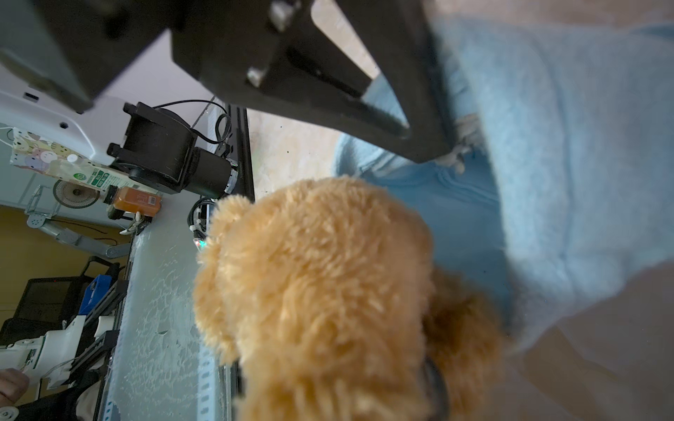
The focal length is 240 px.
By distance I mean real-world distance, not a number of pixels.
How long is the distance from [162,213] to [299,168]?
1.555 ft

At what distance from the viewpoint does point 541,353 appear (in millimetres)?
120

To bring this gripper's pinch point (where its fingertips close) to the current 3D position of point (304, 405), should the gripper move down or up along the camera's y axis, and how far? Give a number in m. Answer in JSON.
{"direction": "up", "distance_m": 0.018}

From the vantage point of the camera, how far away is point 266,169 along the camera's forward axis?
33.9 centimetres

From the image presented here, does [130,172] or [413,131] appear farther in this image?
[130,172]

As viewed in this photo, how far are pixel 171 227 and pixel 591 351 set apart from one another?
610mm

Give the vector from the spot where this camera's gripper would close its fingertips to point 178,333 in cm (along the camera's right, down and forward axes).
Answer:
(-22.3, 14.0, 26.3)

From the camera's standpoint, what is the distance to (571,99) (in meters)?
0.051

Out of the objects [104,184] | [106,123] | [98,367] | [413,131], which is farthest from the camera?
[104,184]

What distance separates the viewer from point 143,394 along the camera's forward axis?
378 mm

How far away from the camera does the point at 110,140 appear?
24.5cm

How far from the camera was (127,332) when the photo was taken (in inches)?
19.75

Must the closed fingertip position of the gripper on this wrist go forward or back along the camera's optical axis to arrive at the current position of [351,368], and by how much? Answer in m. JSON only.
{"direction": "back", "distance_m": 0.051}

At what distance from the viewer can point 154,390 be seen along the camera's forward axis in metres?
0.357

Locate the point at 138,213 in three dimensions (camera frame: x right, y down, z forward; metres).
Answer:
(-0.460, 0.034, 0.577)

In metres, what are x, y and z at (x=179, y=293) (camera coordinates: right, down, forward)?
(-0.245, 0.148, 0.393)

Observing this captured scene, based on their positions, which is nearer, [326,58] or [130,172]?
[326,58]

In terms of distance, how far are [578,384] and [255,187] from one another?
0.336 meters

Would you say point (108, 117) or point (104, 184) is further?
point (104, 184)

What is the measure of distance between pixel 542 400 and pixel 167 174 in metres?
0.353

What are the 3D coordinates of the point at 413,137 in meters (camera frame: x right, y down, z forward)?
(0.028, -0.019, 0.077)

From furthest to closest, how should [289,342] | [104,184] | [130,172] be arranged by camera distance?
1. [104,184]
2. [130,172]
3. [289,342]

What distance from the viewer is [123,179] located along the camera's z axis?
0.596 metres

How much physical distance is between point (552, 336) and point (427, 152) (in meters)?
0.119

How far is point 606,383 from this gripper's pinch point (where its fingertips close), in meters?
0.129

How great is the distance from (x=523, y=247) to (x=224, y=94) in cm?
9.2

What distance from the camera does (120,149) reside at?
25.0 cm
